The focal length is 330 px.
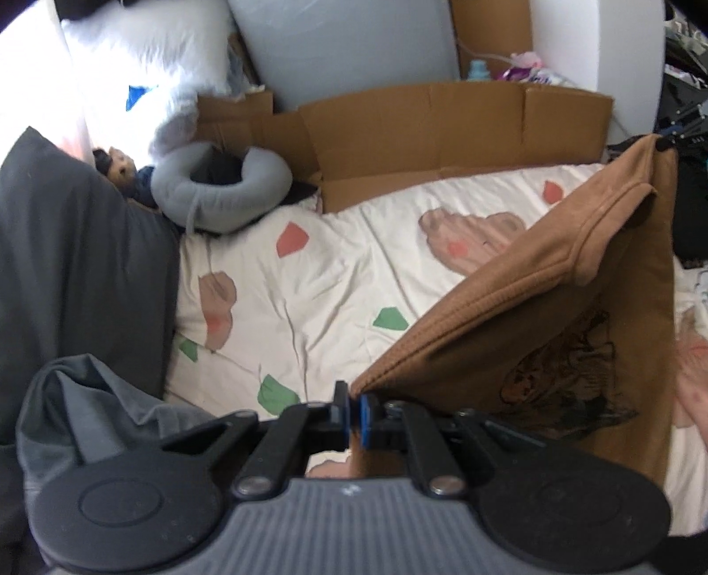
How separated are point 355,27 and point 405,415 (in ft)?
2.501

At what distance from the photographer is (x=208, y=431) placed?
7.6 cm

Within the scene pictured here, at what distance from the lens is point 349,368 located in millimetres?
446

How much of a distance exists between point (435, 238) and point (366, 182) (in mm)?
290

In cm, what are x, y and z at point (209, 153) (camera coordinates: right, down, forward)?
(-31.3, -32.5, 60.5)

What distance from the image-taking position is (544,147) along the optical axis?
598 millimetres

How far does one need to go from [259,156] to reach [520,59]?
0.731m

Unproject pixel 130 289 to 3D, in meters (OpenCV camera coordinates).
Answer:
(-0.376, -0.022, 0.456)

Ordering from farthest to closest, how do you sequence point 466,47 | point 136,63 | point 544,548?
point 466,47, point 136,63, point 544,548

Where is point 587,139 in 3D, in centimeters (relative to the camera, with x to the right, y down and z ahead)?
(54.0, -37.5, 53.1)

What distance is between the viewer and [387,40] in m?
0.535

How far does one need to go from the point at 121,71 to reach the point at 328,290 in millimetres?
727

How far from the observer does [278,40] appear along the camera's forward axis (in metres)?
0.555

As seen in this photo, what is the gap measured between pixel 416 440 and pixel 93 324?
0.519 m

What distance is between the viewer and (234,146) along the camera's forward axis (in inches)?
26.10

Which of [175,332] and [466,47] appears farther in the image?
[466,47]

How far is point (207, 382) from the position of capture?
470mm

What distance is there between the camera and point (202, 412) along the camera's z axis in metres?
0.380

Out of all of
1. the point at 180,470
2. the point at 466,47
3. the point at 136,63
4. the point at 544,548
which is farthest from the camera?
the point at 466,47

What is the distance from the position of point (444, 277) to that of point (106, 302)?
55.5 centimetres

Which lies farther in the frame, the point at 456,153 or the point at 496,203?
the point at 456,153

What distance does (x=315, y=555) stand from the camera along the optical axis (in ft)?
0.130

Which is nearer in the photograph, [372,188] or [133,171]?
[133,171]
